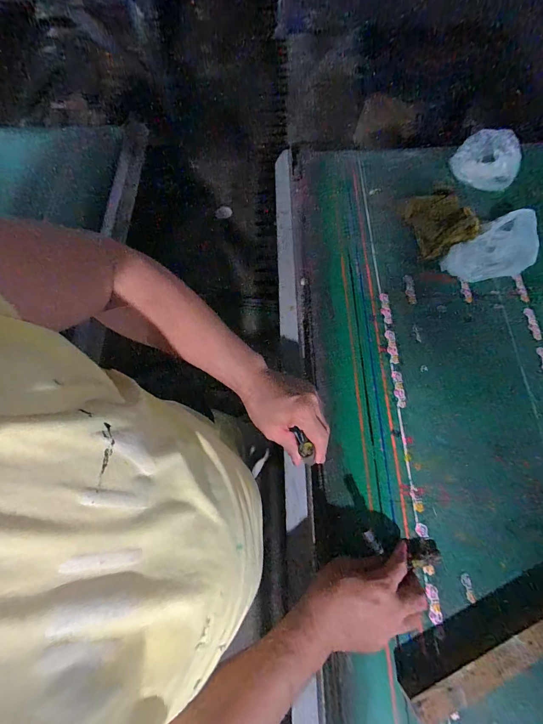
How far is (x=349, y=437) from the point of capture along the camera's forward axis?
53.7cm

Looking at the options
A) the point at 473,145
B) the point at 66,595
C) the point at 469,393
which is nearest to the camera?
the point at 66,595

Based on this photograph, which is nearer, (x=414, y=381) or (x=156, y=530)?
(x=156, y=530)

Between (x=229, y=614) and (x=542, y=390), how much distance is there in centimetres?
56.9

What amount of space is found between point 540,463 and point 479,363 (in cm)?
17.3

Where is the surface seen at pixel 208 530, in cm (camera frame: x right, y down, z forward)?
(-5.5, 14.9, 29.7)

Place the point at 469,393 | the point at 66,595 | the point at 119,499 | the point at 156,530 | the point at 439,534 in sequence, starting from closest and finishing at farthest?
the point at 66,595 → the point at 119,499 → the point at 156,530 → the point at 439,534 → the point at 469,393

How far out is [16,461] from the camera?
0.577 feet

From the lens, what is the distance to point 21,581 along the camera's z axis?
0.558 ft

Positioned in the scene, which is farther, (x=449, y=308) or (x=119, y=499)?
(x=449, y=308)

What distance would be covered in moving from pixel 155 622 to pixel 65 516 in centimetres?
11.9

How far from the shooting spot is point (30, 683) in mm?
167

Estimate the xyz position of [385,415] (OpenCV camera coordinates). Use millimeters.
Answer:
(184, 87, 541)

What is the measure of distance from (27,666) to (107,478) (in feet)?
0.306

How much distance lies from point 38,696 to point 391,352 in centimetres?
55.0

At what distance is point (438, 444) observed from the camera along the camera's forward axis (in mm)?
516

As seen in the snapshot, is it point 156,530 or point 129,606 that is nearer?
point 129,606

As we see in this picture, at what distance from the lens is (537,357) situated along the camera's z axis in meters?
0.570

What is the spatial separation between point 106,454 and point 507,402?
58.7 centimetres

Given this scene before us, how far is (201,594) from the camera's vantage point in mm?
278

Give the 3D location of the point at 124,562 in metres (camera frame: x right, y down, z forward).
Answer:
(-0.100, 0.136, 0.228)

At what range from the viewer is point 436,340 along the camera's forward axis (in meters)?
0.585

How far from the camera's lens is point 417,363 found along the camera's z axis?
567 mm
